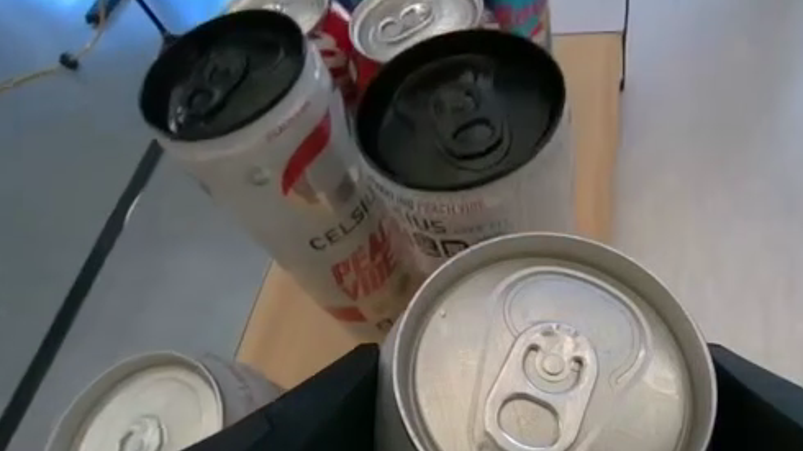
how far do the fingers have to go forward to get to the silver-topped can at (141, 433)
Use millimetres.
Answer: 26
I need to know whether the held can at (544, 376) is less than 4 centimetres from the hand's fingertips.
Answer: Yes.
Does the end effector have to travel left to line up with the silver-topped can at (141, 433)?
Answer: Yes.
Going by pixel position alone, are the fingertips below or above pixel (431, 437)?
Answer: Above.
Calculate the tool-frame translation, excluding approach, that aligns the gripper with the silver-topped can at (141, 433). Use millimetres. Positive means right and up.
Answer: -99, -33
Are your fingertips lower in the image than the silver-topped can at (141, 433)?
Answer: No.
